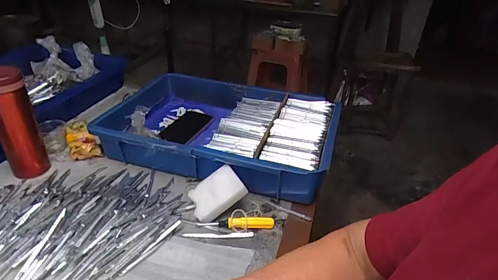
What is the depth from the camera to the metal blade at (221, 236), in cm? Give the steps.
Edges: (182, 236), (254, 234)
Physical size parallel to the image plane ≈ 10.7 cm
Size in the image = √((254 − 182)² + (236 − 234)²) = 72 px
Focal length ≈ 330 px
Depth = focal length × physical size / size in the image = 330 × 10.7 / 72 = 49.0 cm
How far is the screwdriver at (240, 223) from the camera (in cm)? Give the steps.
Edges: (196, 223), (275, 222)
Physical size parallel to the image plane ≈ 12.0 cm
Size in the image = √((275 − 196)² + (223 − 222)²) = 79 px
Depth = focal length × physical size / size in the image = 330 × 12.0 / 79 = 50.1 cm
